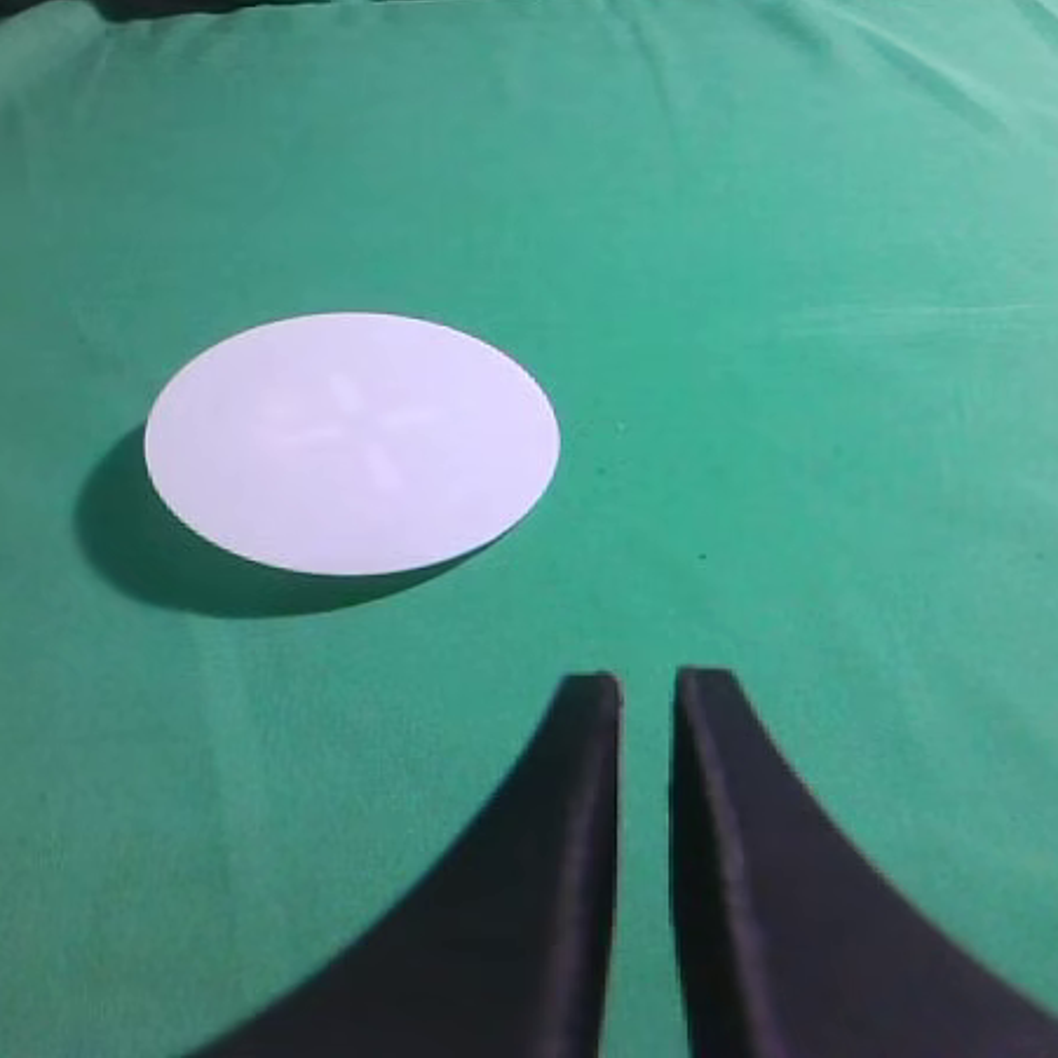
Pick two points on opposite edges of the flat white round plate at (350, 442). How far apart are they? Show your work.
True span ≈ 11.8 cm
Edge pixels: (144, 444), (559, 444)
Span in the image = 559 - 144 = 415 px
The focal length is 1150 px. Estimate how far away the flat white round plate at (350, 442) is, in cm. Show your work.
Depth = focal length · true span / span in the image = 1150 · 11.8 / 415 = 32.7 cm
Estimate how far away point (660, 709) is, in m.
0.27
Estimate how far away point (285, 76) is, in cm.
56.6
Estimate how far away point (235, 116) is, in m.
0.53
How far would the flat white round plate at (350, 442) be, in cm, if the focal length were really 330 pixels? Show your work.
Depth = focal length · true span / span in the image = 330 · 11.8 / 415 = 9.4 cm
